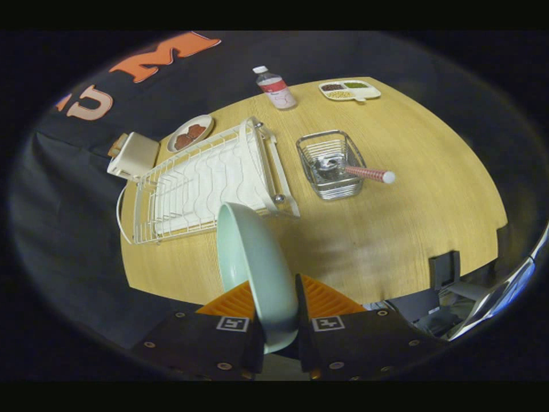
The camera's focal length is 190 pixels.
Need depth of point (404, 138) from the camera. ~284 millimeters.
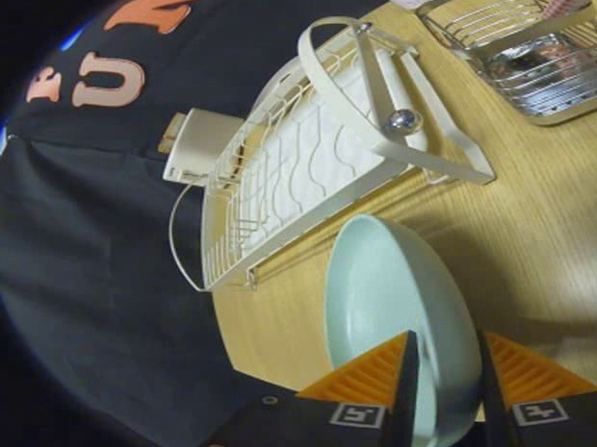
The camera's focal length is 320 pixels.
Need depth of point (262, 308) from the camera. ~460 millimeters.
